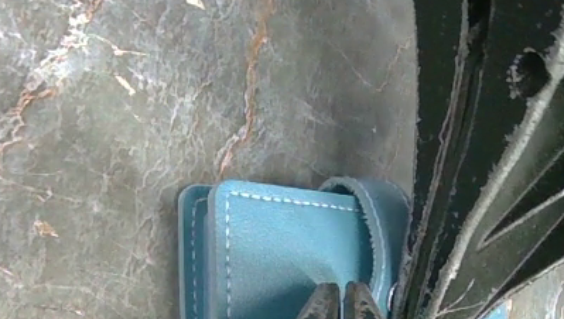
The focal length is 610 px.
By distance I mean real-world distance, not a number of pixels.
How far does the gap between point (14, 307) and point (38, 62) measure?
0.172 ft

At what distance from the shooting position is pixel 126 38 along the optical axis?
0.15 metres

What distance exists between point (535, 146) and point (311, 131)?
0.07 metres

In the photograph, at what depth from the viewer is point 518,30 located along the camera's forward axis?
0.12 meters

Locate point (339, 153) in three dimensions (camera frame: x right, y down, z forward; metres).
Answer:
(0.018, -0.002, 0.186)

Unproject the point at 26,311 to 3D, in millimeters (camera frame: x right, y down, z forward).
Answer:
(-51, 30, 125)

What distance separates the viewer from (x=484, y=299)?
154mm

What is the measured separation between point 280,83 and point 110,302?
78 millimetres

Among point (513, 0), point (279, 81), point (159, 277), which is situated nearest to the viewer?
point (513, 0)

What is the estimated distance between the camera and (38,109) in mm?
138

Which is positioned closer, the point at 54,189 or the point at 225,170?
the point at 54,189

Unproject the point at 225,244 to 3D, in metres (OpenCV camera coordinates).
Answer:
(-0.012, 0.019, 0.135)

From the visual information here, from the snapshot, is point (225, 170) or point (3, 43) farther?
point (225, 170)

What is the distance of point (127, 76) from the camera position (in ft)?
0.50

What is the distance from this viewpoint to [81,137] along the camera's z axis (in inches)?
5.56

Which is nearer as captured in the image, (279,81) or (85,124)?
(85,124)

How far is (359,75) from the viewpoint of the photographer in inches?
7.88

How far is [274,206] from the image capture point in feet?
0.47

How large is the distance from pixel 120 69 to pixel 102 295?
2.09 inches

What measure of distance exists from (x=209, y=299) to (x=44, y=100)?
0.183 feet

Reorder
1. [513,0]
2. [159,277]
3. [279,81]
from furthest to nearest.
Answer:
[279,81], [159,277], [513,0]

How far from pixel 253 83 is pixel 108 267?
6.5 cm

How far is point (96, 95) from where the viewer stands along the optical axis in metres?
0.15
